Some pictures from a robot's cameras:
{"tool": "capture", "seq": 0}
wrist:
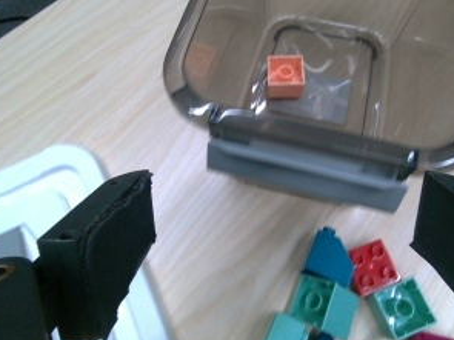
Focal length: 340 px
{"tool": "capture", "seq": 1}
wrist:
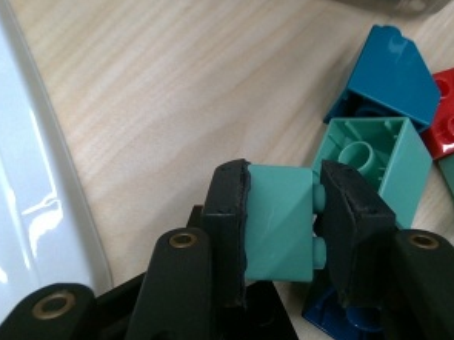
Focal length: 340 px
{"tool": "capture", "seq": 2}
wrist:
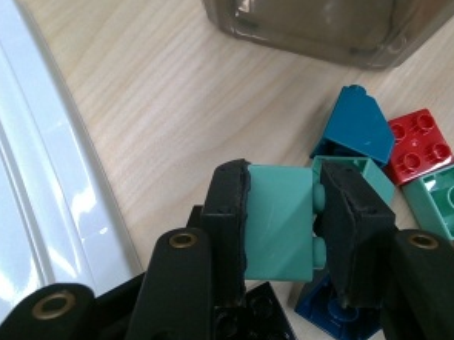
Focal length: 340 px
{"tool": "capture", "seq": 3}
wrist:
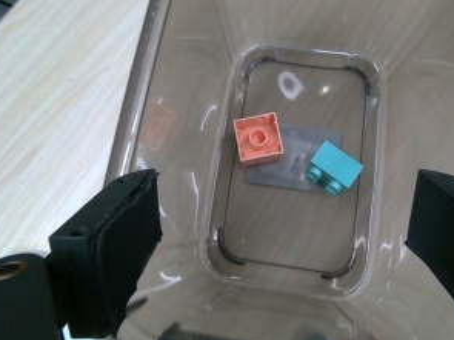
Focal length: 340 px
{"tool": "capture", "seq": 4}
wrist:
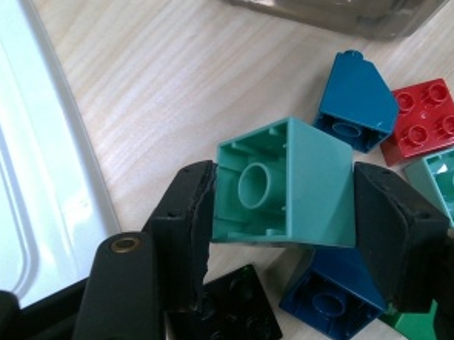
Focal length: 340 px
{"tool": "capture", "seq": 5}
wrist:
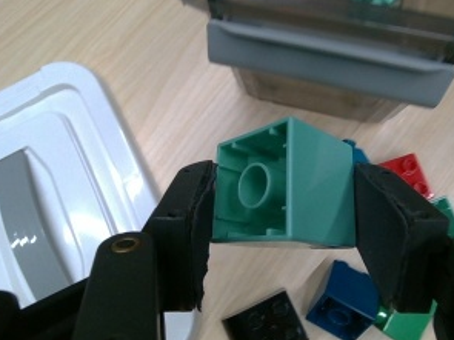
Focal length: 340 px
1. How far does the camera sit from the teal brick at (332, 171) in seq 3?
0.22 metres
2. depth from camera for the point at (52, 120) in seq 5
0.27 metres
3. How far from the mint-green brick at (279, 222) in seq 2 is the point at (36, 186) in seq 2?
0.14 metres
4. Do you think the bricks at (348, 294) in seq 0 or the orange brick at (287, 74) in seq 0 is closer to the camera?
the bricks
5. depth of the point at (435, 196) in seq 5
0.22 metres
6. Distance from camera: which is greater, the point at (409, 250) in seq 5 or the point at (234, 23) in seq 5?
the point at (234, 23) in seq 5
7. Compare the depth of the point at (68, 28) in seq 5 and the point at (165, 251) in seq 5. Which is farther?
the point at (68, 28) in seq 5
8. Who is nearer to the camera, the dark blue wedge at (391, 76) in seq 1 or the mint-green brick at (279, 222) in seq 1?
the mint-green brick
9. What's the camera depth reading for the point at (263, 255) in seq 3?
0.25 metres
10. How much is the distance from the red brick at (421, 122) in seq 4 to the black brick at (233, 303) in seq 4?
0.11 metres
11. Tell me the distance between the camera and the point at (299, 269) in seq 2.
0.09 metres
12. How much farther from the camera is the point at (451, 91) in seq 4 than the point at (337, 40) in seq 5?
0.04 metres
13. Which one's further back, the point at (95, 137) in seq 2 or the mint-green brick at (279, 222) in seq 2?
the point at (95, 137) in seq 2
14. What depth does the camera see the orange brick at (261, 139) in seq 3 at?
0.25 metres
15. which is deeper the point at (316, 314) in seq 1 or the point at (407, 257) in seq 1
the point at (316, 314) in seq 1
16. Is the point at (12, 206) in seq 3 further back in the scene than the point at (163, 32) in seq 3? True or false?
true
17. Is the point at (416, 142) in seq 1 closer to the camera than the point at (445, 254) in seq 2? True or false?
false
